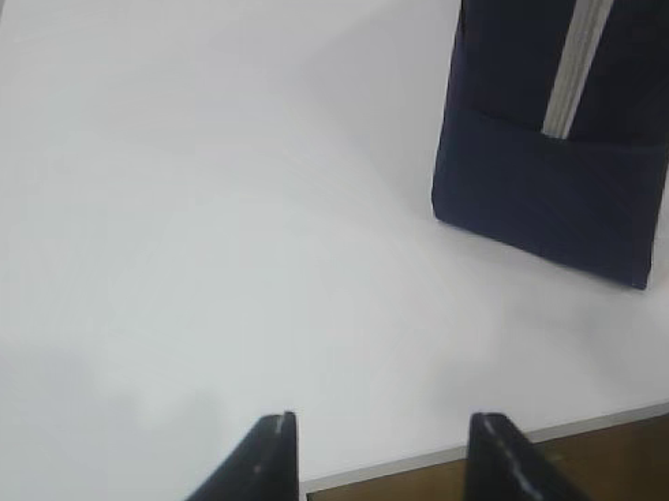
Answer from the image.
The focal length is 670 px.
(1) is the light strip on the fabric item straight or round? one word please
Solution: straight
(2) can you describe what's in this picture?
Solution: a mostly empty white tabletop fills the view, with a dark navy fabric item that looks like a bag or pouch in the upper right, with a light strip running down it. two dark gripper fingers poke in at the bottom edge. there's a brown surface visible past the table's edge at the bottom right.
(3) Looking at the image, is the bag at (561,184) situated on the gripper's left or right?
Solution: right
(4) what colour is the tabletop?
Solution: the tabletop is white.
